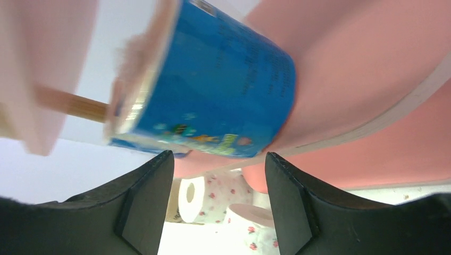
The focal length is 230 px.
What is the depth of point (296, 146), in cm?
15.8
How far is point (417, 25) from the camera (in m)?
0.11
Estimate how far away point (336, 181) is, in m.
0.30
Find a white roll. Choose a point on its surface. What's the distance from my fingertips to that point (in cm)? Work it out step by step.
Where the fingertips would meet: pixel (219, 155), depth ≈ 14.9 cm
White roll: pixel (211, 191), depth ≈ 42.0 cm
Ahead = object depth − fingertip depth = 42.0 − 14.9 = 27.1 cm
Right of the fingertips ≈ -1.8 cm
Down from the fingertips ≈ 9.9 cm
Straight-line distance = √(ahead² + right² + down²) = √(27.1² + (-1.8)² + 9.9²) = 28.9 cm
